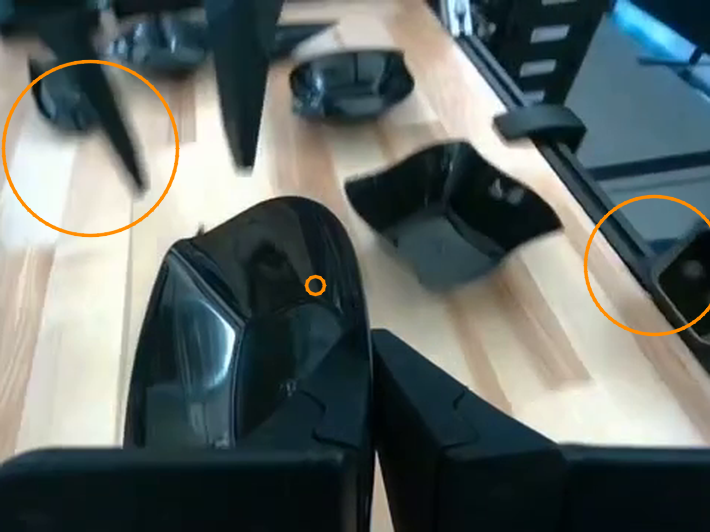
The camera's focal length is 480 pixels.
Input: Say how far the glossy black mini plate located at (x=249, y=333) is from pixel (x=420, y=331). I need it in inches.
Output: About 5.3 in.
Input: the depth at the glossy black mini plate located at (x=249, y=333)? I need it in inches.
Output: About 4.9 in.
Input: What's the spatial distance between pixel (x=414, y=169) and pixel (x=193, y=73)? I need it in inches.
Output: About 9.1 in.
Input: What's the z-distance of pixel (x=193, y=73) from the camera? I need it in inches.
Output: About 15.5 in.
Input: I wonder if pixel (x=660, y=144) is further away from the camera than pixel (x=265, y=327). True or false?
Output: True.
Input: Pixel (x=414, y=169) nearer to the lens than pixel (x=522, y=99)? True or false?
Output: True.
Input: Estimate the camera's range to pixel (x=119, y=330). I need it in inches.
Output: About 9.5 in.
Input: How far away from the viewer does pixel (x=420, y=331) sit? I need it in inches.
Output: About 9.6 in.
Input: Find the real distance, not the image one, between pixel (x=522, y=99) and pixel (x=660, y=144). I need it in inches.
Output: About 64.8 in.
